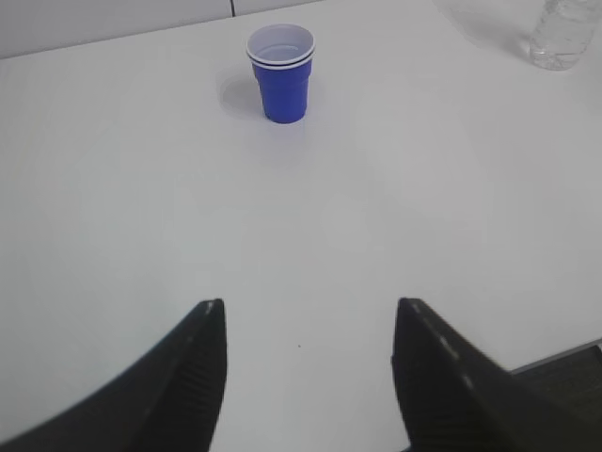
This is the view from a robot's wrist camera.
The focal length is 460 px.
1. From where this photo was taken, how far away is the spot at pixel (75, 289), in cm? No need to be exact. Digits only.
40
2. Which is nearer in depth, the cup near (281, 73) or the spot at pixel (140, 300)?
spot at pixel (140, 300)
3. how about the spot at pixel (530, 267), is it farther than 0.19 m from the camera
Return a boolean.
true
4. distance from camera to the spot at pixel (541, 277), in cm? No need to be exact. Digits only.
39
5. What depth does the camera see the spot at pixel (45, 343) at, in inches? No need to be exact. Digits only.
15
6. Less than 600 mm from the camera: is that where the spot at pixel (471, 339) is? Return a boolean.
true
